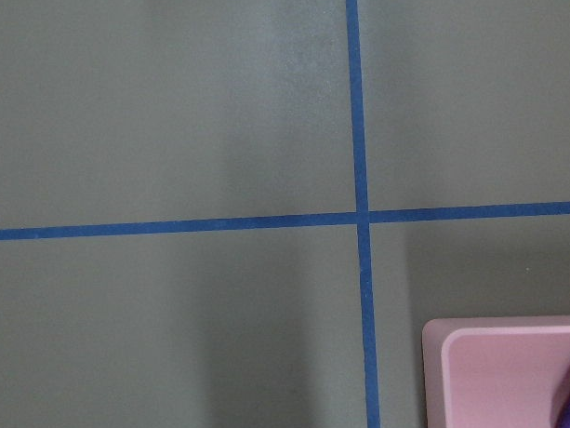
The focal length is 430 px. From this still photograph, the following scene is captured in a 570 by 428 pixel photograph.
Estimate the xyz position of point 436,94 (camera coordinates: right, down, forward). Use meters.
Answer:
(0.128, -0.101, 0.361)

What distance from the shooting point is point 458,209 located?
35.0 centimetres

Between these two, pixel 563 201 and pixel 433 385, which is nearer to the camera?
pixel 433 385

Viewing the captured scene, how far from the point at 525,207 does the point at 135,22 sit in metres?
0.378

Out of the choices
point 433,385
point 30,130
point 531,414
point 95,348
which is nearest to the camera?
point 433,385

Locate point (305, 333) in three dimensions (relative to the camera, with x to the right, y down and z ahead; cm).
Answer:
(1.7, 9.8, 35.4)

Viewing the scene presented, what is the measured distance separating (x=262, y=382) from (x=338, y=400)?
2.49 inches

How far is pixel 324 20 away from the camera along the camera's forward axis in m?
0.378

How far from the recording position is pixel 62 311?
38.0cm

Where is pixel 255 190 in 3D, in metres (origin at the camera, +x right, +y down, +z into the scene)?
(-0.026, -0.020, 0.370)

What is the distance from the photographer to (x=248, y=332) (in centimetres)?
35.9

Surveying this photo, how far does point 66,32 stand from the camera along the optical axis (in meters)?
0.406

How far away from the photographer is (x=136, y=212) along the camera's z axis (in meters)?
0.381

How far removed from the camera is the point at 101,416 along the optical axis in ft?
1.203

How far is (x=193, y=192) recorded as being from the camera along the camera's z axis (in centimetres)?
37.6

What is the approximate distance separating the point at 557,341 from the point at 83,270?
0.395 metres

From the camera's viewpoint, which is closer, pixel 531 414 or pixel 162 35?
pixel 531 414

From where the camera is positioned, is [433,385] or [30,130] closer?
[433,385]

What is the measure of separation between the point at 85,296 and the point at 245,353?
0.150 meters

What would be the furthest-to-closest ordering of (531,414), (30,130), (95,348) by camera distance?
(30,130) → (95,348) → (531,414)

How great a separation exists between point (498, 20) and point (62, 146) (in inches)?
15.70

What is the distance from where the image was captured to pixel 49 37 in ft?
1.336

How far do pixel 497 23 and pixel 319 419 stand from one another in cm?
36.0
